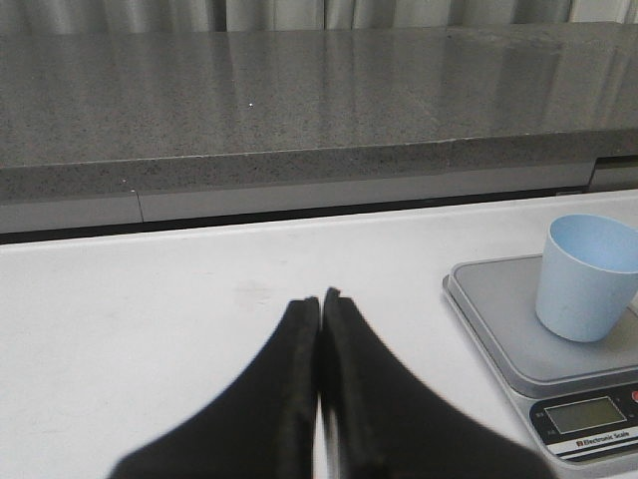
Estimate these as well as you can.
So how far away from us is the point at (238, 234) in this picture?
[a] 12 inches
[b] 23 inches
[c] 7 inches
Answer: b
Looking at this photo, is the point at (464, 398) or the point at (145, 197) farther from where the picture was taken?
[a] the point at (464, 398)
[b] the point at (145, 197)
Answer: b
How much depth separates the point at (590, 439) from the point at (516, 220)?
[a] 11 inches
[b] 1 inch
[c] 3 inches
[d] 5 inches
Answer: a
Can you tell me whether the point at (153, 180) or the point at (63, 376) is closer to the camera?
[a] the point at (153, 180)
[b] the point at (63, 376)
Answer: b
